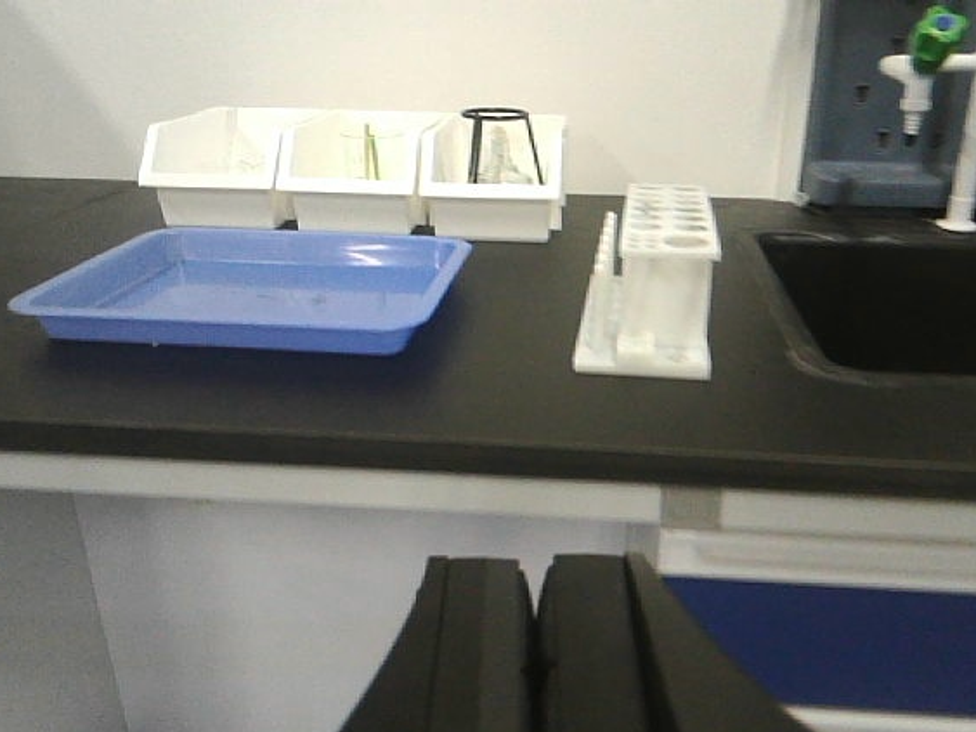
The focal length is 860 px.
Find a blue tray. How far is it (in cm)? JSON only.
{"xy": [200, 287], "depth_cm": 81.0}
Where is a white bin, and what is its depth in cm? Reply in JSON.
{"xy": [227, 160], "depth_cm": 112.8}
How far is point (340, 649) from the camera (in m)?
1.099
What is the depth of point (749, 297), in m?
0.794
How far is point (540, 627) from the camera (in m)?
0.106
